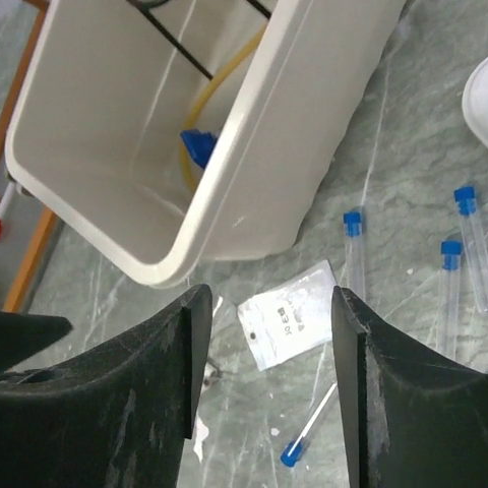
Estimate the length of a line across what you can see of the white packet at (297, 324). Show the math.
Physical size ≈ 5.5 cm
Edges: (280, 286), (308, 349)
Size in pixels = √((308 - 280)² + (349 - 286)²) = 69 px
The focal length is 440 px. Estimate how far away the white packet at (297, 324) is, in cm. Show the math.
Distance = focal length × physical size / size in pixels = 440 × 5.5 / 69 = 35.1 cm
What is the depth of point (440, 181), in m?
0.31
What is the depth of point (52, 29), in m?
0.32
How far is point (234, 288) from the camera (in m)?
0.39
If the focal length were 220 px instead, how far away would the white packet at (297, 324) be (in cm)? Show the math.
Distance = focal length × physical size / size in pixels = 220 × 5.5 / 69 = 17.5 cm
